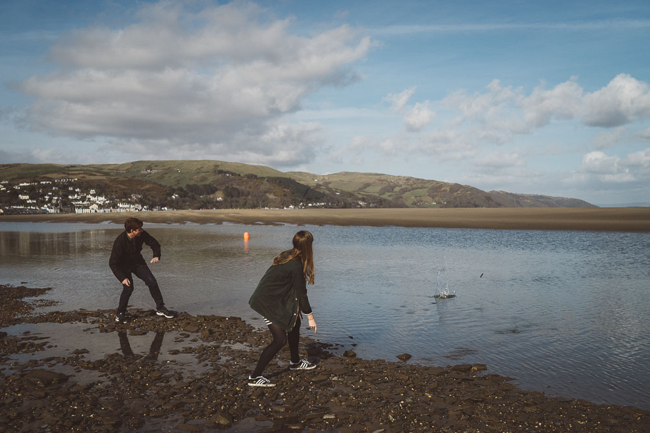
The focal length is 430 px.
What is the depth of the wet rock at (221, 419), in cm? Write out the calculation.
Edges: (212, 416), (230, 422)
Real size ≈ 24.9 cm
Size in pixels = √((230 - 212)² + (422 - 416)²) = 19 px
Depth = focal length × real size / size in pixels = 430 × 24.9 / 19 = 563.5 cm
